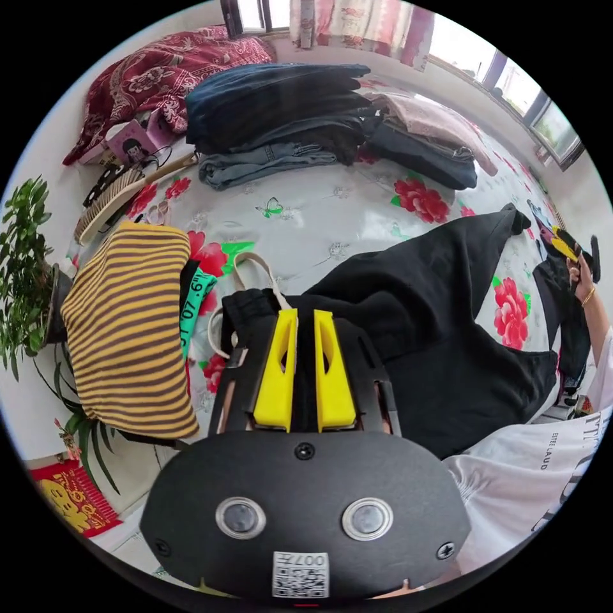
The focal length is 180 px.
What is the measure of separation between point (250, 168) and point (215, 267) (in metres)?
0.228

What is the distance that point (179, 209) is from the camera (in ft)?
1.016

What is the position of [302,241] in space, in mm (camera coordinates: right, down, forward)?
(-9, -118, 291)

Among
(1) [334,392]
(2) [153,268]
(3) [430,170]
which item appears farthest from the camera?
(3) [430,170]

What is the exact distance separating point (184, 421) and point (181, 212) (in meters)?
0.410

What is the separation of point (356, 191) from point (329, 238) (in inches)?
5.26

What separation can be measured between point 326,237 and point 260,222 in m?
0.125

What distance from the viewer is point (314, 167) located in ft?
1.051

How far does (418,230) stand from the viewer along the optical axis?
295 mm

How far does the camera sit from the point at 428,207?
0.305m

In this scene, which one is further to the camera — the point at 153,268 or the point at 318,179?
the point at 318,179

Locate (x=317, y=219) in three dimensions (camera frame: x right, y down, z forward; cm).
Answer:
(1.7, -16.3, 29.8)

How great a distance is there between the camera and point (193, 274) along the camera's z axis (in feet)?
0.814

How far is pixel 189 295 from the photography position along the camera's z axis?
24.2 cm

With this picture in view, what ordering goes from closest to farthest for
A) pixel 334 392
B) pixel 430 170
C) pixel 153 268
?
pixel 334 392 → pixel 153 268 → pixel 430 170

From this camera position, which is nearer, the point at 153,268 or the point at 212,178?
the point at 153,268

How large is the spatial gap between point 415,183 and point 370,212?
0.589ft

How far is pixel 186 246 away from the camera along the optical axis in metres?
0.224

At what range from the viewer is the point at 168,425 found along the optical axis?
15.7cm

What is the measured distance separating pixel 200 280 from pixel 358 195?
330 mm

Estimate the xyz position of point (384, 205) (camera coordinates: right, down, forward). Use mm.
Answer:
(151, -211, 304)

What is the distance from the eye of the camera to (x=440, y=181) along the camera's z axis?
0.303 metres
